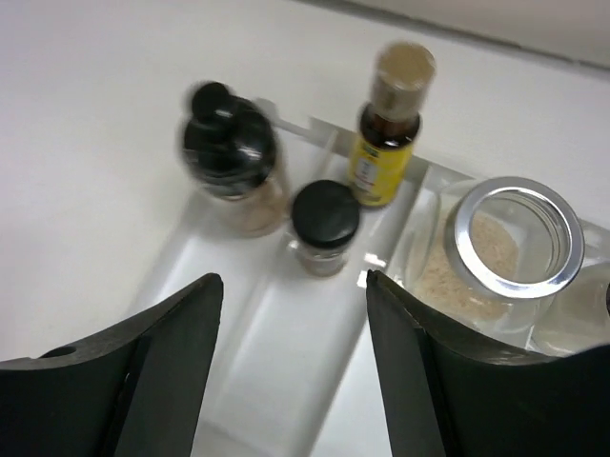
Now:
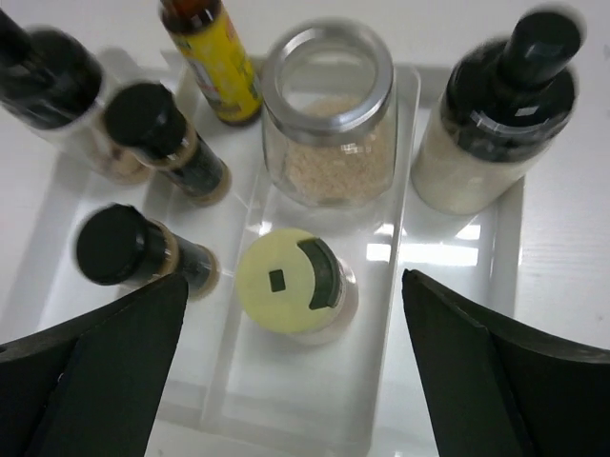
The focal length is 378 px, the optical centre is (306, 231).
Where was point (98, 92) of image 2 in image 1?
[271, 169]
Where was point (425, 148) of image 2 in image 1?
[560, 304]
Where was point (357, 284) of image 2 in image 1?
hidden
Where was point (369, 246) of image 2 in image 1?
hidden
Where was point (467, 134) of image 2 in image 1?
out of view
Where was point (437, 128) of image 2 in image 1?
[592, 305]
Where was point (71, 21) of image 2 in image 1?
[216, 47]
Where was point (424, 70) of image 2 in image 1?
hidden
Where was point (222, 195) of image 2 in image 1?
[337, 274]
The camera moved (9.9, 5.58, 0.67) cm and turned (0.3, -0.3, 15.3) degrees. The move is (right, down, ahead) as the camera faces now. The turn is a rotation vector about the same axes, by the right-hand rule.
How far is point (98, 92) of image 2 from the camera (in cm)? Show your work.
Match in image 1: (271, 169)
Lens distortion: small
Without the rotation = (271, 169) rotated by (-0.3, 0.3, -15.3) degrees = (258, 182)
Disparity in x = 258 − 98 = 160 px
Pixels from centre = 258 − 306 = -48 px
Depth = (focal length × move right − pixels from centre × move ahead) ÷ disparity = (378 × 9.9 − (-48) × 0.67) ÷ 160 = (3742.2 − (-32.16)) ÷ 160 = 3774.36 ÷ 160 = 23.6 cm
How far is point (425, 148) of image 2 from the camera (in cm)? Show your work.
Match in image 1: (560, 304)
Lens distortion: small
Without the rotation = (560, 304) rotated by (-0.3, 0.3, -15.3) degrees = (574, 236)
Disparity in x = 574 − 425 = 149 px
Pixels from centre = 574 − 306 = 268 px
Depth = (focal length × move right − pixels from centre × move ahead) ÷ disparity = (378 × 9.9 − 268 × 0.67) ÷ 149 = (3742.2 − 179.56) ÷ 149 = 3562.64 ÷ 149 = 23.9 cm
